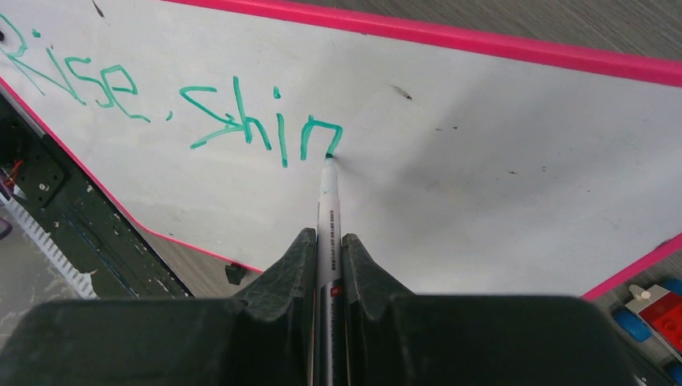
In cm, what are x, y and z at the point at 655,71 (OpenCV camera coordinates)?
(9.5, -3.8, 10.3)

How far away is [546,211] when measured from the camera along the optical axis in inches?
6.37

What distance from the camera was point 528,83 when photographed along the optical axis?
4.65 inches

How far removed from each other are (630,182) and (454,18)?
10.65 inches

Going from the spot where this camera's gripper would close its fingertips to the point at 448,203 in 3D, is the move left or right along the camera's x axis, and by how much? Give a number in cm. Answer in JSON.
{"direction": "right", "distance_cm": 6.1}

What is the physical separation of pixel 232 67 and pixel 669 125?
168 millimetres

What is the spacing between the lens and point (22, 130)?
0.472 metres

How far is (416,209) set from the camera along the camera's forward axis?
195 mm

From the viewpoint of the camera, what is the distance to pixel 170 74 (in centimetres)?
17.9

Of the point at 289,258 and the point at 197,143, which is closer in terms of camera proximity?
the point at 289,258

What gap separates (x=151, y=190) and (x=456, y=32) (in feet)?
0.950

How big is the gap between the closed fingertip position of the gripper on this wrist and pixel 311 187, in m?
0.071

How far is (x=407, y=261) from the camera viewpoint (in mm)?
246

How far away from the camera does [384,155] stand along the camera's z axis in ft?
0.558

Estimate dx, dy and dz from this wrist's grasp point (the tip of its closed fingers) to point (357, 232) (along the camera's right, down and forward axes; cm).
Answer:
(1.7, 0.6, 8.9)

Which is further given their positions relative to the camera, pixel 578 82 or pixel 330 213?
pixel 330 213

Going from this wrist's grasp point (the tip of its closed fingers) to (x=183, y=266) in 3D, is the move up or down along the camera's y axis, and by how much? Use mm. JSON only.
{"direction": "down", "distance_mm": 69}

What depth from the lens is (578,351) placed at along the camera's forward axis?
3.1 centimetres

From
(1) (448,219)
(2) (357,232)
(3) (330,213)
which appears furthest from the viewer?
(2) (357,232)

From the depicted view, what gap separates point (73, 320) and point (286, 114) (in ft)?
0.488

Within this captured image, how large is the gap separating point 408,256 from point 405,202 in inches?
2.42

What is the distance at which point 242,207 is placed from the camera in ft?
0.889

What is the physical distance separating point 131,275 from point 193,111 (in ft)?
1.157

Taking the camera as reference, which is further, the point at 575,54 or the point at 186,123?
the point at 186,123

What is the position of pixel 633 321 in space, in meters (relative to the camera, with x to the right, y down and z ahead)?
(0.264, 0.110, 0.307)

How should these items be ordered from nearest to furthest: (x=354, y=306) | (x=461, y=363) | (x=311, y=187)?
1. (x=461, y=363)
2. (x=354, y=306)
3. (x=311, y=187)

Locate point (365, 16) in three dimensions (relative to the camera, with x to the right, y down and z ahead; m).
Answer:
(0.010, -0.064, 0.123)
